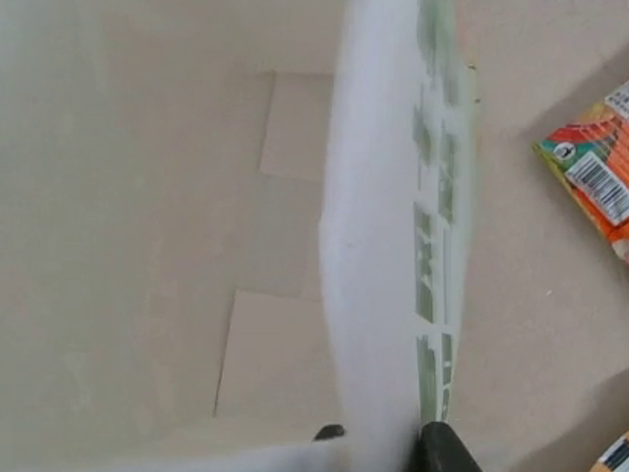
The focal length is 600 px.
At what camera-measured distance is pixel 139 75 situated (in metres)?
0.315

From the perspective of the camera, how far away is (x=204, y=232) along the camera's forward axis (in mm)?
328

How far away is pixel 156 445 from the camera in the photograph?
322 millimetres

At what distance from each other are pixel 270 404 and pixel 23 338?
0.418 feet

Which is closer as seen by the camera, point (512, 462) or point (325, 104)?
point (512, 462)

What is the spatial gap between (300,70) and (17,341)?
20.1cm

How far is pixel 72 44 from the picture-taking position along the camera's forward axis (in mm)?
297

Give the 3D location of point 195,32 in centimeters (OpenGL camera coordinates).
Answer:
(-5.9, 10.2, -30.7)

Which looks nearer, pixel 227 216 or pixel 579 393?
pixel 579 393

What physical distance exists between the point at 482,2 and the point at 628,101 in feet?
0.328

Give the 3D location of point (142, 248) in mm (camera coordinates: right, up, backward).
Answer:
(-90, -7, -325)

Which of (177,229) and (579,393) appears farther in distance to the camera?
(177,229)

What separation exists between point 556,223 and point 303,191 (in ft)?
0.446

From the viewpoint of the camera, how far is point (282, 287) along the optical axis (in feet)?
1.052

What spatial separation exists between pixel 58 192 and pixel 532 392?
0.263 m

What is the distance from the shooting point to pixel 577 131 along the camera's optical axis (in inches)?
11.22

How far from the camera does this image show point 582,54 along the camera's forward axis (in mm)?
308

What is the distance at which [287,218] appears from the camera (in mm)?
324

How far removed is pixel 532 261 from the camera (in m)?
0.304

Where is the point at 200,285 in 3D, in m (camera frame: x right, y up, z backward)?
(-0.060, -0.027, -0.326)

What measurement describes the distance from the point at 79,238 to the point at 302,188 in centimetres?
11.7
